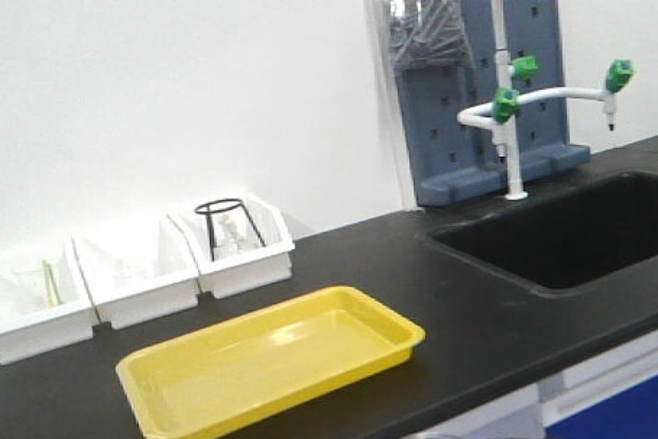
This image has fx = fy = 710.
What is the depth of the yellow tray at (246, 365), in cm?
85.8
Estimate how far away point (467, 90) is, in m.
1.490
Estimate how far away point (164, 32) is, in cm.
121.7
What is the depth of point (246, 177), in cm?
135.2
